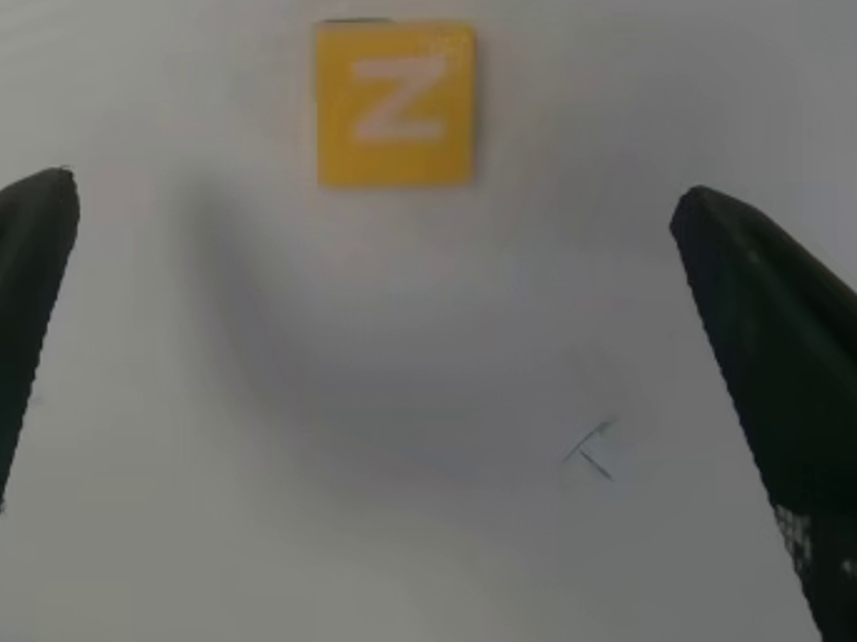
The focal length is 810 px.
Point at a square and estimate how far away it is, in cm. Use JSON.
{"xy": [393, 68], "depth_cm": 14.9}
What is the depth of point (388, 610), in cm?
21.5
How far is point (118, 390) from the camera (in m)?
0.189
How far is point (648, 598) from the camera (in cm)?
21.7
